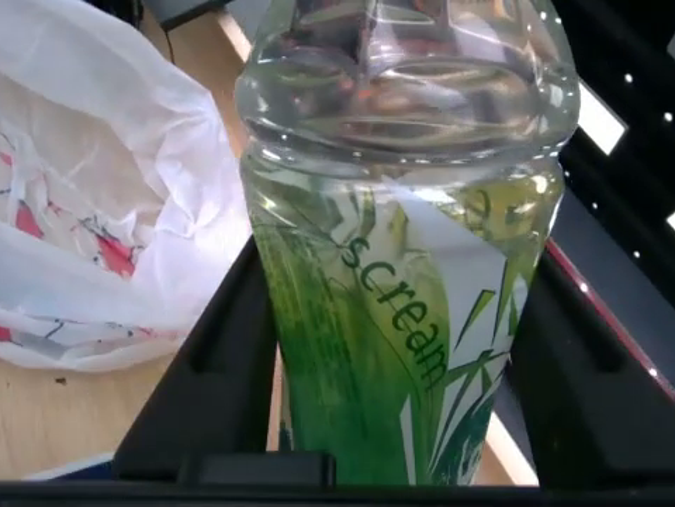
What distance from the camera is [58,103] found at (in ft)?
1.24

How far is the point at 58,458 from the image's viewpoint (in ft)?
0.70

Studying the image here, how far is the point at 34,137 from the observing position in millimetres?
356

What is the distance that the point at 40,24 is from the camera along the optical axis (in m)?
0.32

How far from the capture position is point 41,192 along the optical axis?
32.0 cm

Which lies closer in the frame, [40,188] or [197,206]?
[40,188]

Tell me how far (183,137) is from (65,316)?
23.1 cm

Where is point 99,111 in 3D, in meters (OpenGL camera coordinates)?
(-0.203, 0.121, -0.403)

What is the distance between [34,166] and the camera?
1.084ft

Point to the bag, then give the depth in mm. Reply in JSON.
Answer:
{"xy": [35, 211], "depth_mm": 304}

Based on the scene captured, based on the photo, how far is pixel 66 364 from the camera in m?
0.23

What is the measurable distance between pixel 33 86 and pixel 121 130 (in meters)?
0.08

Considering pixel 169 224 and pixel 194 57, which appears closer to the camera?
pixel 169 224

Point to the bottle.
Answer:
[400,254]

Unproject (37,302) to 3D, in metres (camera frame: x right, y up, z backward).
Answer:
(-0.139, -0.023, -0.220)

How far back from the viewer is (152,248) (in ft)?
1.25

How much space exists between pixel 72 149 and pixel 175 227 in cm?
10.2

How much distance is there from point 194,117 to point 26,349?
0.26 m

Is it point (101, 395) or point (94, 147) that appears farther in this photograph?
point (94, 147)
